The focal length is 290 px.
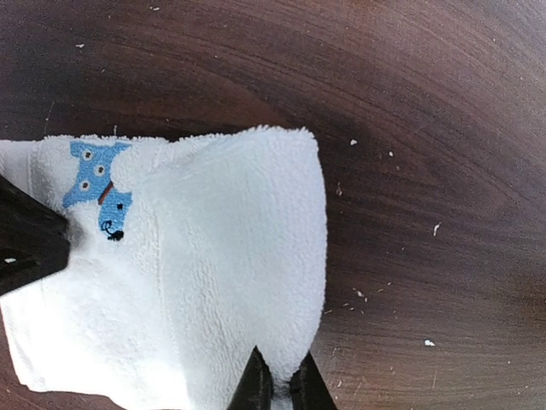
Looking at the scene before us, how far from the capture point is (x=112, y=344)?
106 mm

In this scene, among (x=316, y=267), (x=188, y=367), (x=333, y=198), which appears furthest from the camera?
(x=333, y=198)

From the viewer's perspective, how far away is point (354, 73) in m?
0.138

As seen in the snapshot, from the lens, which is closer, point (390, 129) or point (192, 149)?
point (192, 149)

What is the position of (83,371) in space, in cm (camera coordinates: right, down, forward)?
(-9.7, 8.3, 10.4)

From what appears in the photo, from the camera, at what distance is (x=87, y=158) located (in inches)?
4.25

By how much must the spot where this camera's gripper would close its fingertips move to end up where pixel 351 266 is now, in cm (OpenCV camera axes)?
(3.5, -2.3, 4.4)

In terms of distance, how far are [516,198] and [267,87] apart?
0.588ft

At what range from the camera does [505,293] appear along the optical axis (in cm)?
15.1

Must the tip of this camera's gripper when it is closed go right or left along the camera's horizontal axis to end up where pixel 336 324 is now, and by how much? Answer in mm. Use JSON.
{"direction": "right", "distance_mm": 28}

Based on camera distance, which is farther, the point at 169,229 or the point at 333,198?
the point at 333,198

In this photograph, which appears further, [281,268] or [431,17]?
[431,17]

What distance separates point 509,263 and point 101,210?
24.1 cm

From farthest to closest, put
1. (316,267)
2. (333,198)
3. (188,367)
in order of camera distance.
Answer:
1. (333,198)
2. (188,367)
3. (316,267)

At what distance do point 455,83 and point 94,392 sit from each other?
273mm

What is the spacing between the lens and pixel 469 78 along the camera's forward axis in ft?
0.489

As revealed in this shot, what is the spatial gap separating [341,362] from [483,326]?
10.5cm

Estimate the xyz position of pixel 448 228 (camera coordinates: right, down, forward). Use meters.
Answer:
(0.097, 0.014, 0.144)

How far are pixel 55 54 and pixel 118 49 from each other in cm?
4.4

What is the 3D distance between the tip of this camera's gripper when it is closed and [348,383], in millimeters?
73

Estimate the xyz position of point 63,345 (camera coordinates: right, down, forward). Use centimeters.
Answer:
(-10.5, 7.0, 10.3)

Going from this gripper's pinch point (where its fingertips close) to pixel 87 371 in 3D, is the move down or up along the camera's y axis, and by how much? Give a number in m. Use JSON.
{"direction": "down", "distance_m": 0.028}

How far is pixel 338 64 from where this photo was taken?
0.137 metres

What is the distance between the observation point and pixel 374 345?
0.451ft

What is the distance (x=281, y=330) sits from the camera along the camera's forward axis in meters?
0.078

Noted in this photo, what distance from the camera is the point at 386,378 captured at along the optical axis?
0.138 metres

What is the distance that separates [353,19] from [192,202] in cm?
13.4
